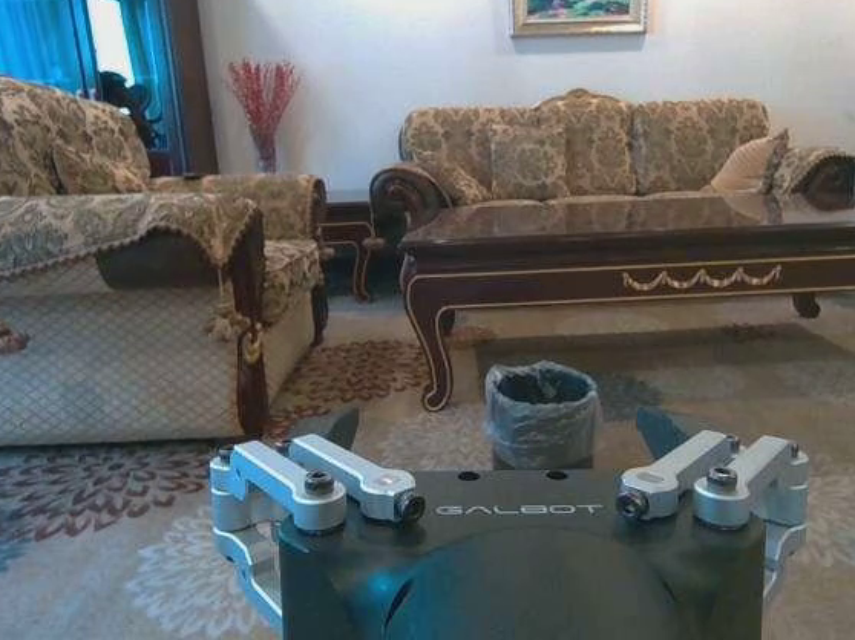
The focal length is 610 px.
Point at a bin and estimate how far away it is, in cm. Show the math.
Pixel: (540, 415)
Opposite edges: (486, 414), (599, 414)
Size in the image = 599 - 486 = 113 px
Real size: about 22.7 cm
Depth = focal length * real size / size in the image = 610 * 22.7 / 113 = 122.5 cm
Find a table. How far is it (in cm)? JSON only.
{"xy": [665, 235], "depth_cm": 165.4}
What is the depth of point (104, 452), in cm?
159.1
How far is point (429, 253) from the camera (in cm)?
165.8
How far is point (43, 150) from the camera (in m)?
1.68
